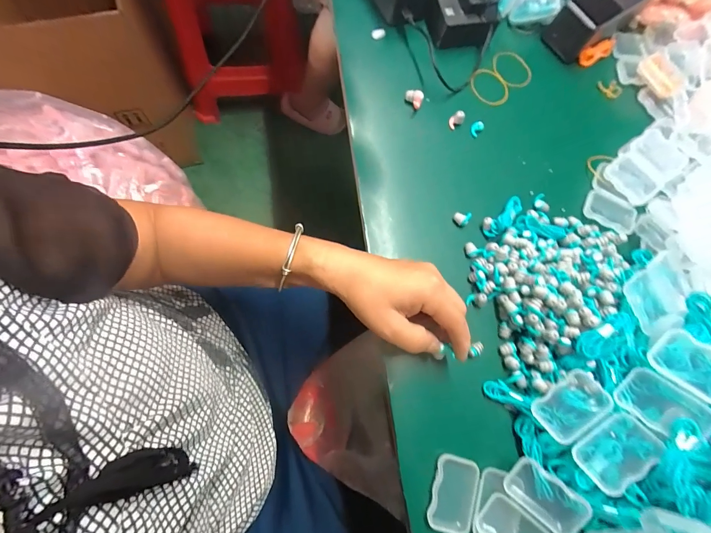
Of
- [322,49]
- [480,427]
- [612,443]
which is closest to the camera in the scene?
[612,443]

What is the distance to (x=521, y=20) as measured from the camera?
420mm

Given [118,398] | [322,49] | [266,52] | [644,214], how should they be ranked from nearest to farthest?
[118,398]
[644,214]
[322,49]
[266,52]

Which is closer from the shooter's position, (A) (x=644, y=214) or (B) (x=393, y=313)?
(B) (x=393, y=313)

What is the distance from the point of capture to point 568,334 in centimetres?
29.4

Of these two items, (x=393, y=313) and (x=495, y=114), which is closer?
(x=393, y=313)

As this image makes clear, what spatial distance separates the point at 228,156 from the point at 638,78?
107.4cm

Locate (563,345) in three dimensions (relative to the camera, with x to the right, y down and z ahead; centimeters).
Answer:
(18.5, 7.0, 29.7)

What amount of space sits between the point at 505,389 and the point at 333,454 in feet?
1.02

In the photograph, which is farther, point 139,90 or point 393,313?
point 139,90

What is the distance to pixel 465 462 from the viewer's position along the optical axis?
284 millimetres

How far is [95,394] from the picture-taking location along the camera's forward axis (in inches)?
8.35

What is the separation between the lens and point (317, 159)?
1.13 meters

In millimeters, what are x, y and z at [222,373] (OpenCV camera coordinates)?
(-132, 106, 331)

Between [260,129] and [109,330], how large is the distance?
1.02m

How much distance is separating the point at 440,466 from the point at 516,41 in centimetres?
50.3

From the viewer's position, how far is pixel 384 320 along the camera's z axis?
25.2 cm

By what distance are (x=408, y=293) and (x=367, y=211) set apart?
0.390 ft

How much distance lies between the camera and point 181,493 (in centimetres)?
23.9

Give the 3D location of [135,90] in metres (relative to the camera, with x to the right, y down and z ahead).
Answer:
(-0.864, -0.692, 1.313)

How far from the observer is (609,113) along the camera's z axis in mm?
431

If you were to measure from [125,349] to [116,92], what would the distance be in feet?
5.16

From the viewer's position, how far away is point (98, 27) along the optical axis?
3.729 ft
